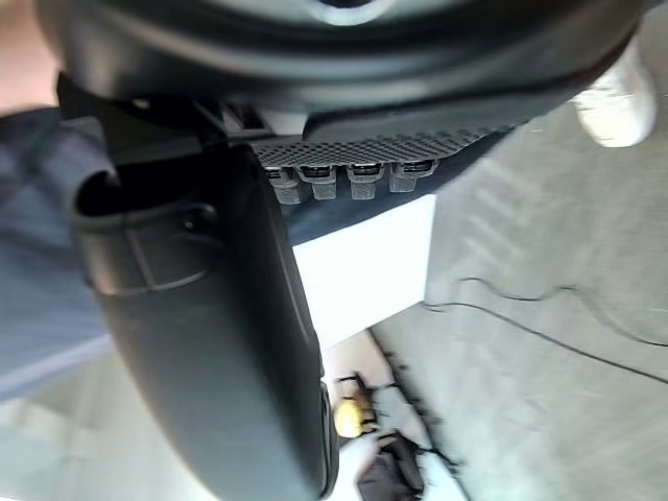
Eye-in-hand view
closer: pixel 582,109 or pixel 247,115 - Pixel 247,115
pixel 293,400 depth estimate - 0.065 m
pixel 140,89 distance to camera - 0.048 m
